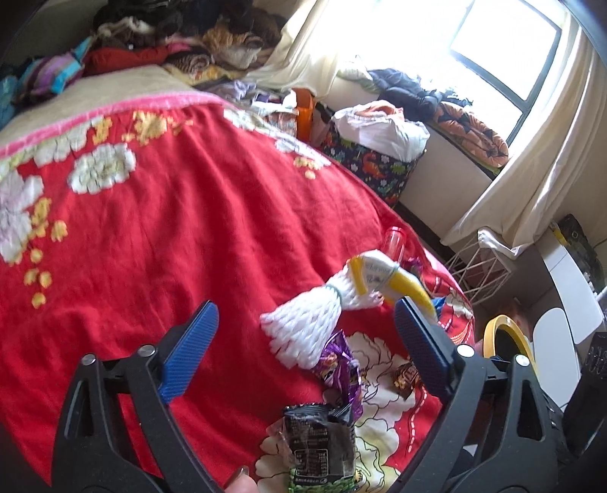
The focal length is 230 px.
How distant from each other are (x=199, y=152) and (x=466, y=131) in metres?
1.456

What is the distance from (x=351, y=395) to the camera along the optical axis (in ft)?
0.436

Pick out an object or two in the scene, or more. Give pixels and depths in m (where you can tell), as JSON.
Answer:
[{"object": "white foam net", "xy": [304, 326]}, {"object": "dark snack bag", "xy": [323, 444]}, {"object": "purple wrapper", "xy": [338, 368], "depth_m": 0.153}, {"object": "red flowered blanket", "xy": [159, 228], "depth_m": 0.189}, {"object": "yellow-white wrapper", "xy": [379, 273], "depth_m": 0.208}]

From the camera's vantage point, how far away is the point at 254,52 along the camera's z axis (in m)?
1.141

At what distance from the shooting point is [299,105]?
1.321 m

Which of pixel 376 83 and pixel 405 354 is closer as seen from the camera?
pixel 405 354

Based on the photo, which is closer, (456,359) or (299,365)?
(456,359)

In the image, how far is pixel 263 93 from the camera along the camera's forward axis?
42.82 inches

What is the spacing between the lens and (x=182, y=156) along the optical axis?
27.9 cm

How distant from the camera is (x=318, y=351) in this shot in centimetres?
14.1

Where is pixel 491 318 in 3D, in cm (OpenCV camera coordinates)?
(121.1, 49.9, 107.5)

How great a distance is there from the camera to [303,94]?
1305 millimetres

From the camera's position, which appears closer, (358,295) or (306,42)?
(358,295)

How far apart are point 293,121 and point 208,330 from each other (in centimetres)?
141.8

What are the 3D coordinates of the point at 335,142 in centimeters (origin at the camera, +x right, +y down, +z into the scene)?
(16.6, -51.4, 113.2)

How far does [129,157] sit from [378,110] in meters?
1.121

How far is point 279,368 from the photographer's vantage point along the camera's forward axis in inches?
5.57

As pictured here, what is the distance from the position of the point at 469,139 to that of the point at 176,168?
1.495m
